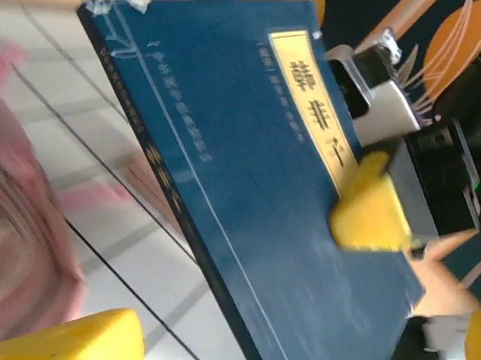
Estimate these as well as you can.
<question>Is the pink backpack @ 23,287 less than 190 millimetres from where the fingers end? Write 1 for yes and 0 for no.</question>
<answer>0</answer>
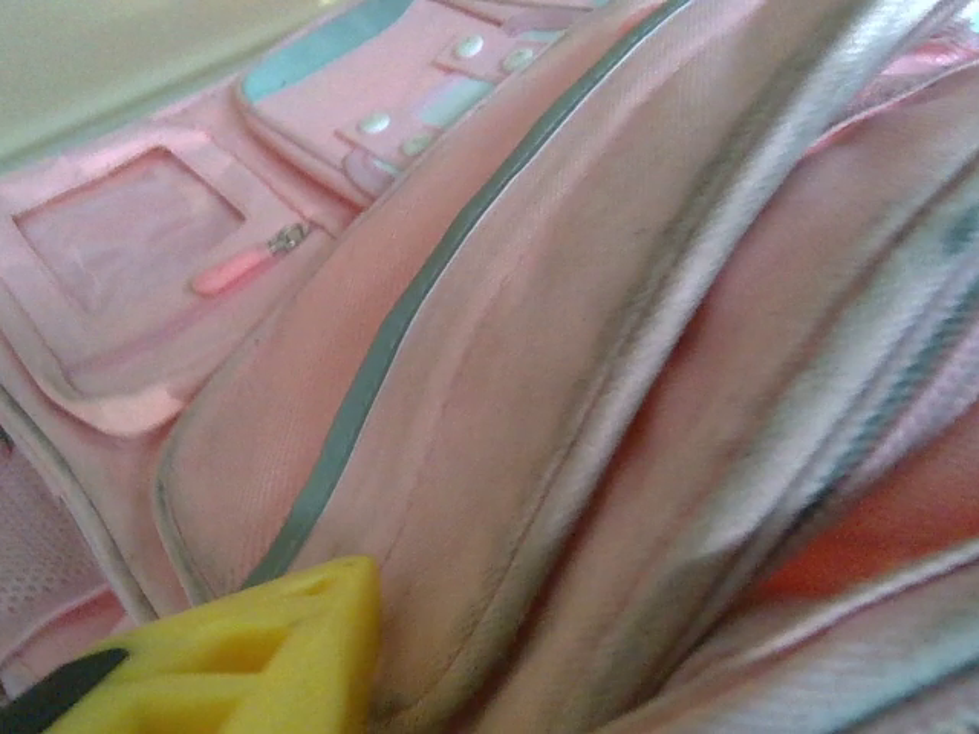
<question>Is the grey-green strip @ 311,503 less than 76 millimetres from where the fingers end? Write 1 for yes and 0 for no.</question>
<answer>1</answer>
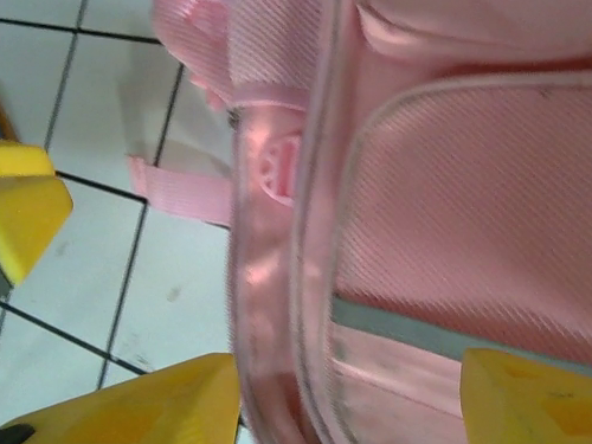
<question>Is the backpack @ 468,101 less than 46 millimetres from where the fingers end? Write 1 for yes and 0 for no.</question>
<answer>0</answer>
